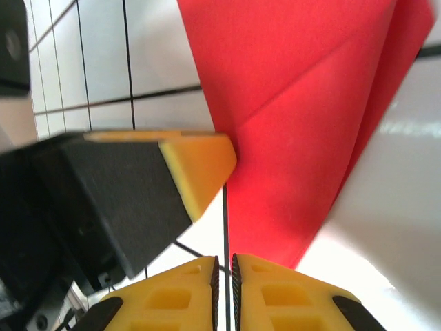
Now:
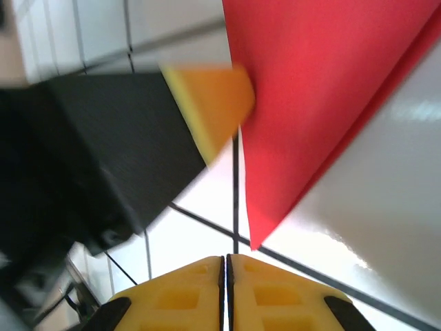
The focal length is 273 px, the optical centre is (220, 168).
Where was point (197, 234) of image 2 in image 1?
hidden
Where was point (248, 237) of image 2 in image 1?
hidden
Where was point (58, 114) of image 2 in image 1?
[69, 176]
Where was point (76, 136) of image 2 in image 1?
[85, 194]
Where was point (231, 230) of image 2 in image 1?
[223, 265]
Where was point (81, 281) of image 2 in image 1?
[80, 307]
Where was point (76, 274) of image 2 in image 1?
[76, 302]
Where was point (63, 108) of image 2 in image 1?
[74, 172]
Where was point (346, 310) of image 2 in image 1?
on the gripper
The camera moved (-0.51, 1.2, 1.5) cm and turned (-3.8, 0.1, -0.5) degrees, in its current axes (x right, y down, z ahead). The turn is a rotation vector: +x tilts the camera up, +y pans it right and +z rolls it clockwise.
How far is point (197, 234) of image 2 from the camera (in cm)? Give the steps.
Same point in image 1: hidden, so can't triangulate
Estimated depth ≈ 16.5 cm
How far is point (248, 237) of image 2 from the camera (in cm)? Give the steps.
Same point in image 1: hidden, so can't triangulate
Estimated depth ≈ 13.3 cm
